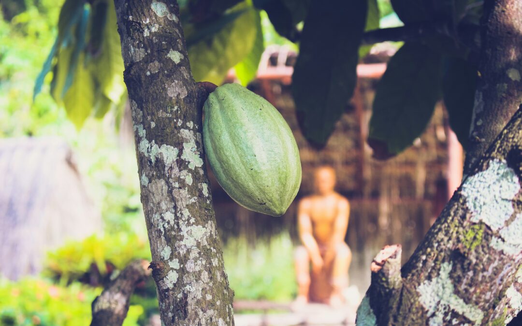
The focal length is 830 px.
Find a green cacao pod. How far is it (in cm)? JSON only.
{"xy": [251, 150], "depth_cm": 94.7}
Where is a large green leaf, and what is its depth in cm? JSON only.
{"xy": [404, 98], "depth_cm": 111.5}
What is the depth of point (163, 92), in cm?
94.1
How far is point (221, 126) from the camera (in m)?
0.948
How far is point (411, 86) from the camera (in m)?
1.110
